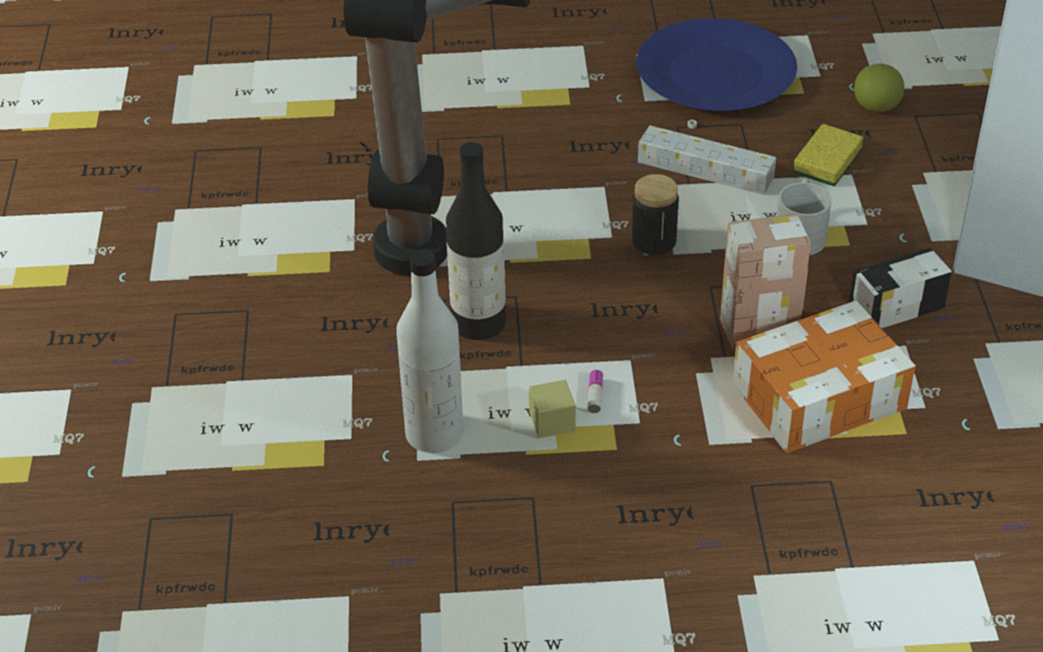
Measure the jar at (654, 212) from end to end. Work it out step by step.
Actual size ~ 11.6 cm
Edge pixels: (652, 254), (657, 175)
Size in the image = sqrt((657 - 652)**2 + (254 - 175)**2) = 79 px
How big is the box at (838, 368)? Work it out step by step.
Actual size ~ 20.8 cm
Edge pixels: (747, 402), (897, 347)
Size in the image = sqrt((897 - 747)**2 + (402 - 347)**2) = 160 px
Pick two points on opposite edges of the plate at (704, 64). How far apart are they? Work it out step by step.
Actual size ~ 26.0 cm
Edge pixels: (636, 64), (796, 64)
Size in the image = 796 - 636 = 160 px
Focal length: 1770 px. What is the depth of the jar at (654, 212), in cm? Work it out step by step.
Depth = focal length * actual size / size in the image = 1770 * 11.6 / 79 = 259.9 cm
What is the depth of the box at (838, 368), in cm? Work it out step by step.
Depth = focal length * actual size / size in the image = 1770 * 20.8 / 160 = 230.1 cm
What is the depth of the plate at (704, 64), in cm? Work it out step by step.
Depth = focal length * actual size / size in the image = 1770 * 26.0 / 160 = 287.6 cm
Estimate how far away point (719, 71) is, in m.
2.895
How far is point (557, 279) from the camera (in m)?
2.532
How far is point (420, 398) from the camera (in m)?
2.223
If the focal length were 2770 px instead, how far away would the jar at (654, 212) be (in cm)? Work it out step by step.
Depth = focal length * actual size / size in the image = 2770 * 11.6 / 79 = 406.7 cm
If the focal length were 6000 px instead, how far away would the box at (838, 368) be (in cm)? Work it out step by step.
Depth = focal length * actual size / size in the image = 6000 * 20.8 / 160 = 780.0 cm
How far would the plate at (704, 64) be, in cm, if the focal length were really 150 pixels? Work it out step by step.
Depth = focal length * actual size / size in the image = 150 * 26.0 / 160 = 24.4 cm
